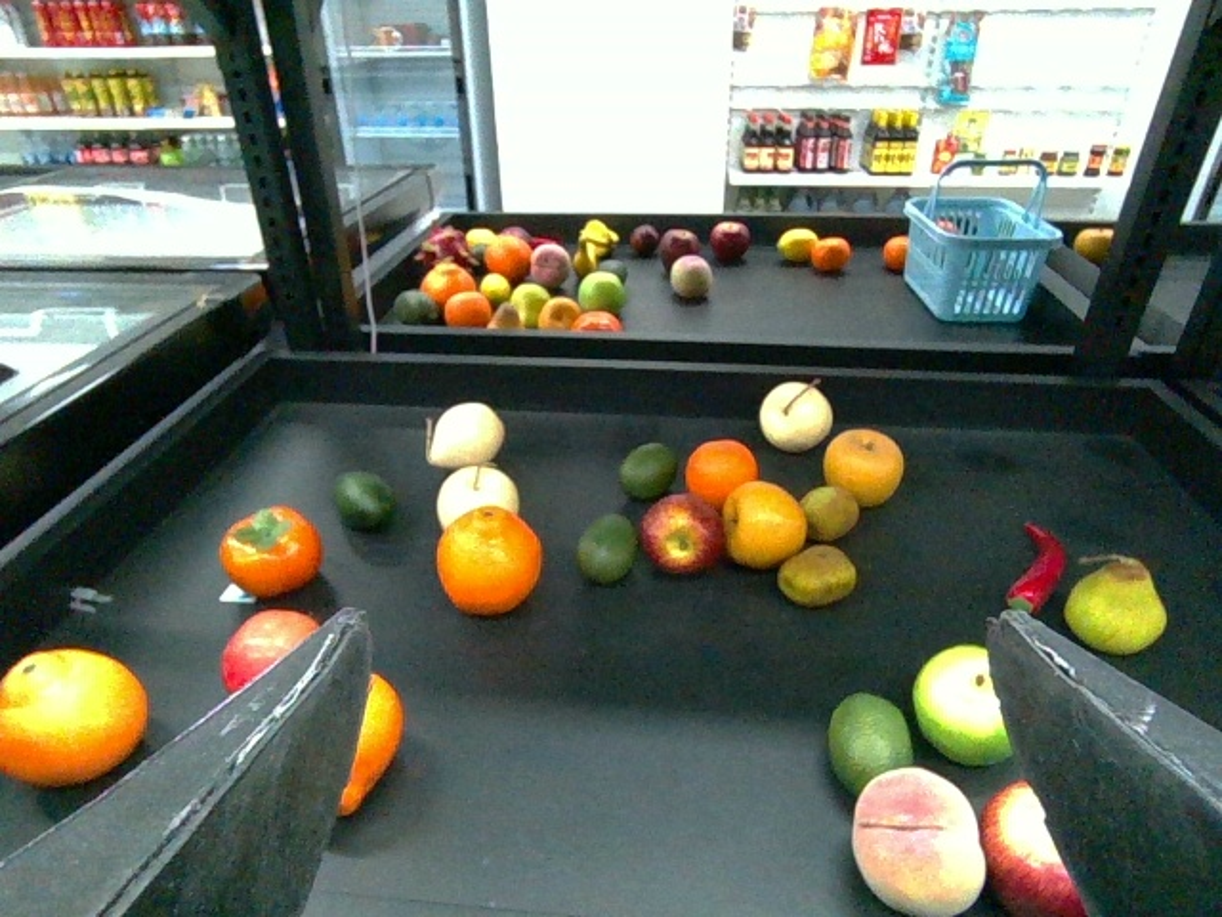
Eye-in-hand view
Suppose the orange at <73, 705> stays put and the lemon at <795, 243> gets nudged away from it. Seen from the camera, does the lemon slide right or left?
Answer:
right
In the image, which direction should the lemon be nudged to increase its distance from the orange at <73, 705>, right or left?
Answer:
right
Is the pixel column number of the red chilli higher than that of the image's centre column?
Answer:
yes
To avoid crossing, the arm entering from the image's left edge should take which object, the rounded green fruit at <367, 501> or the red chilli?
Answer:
the rounded green fruit
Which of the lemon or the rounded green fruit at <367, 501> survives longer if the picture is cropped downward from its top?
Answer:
the rounded green fruit
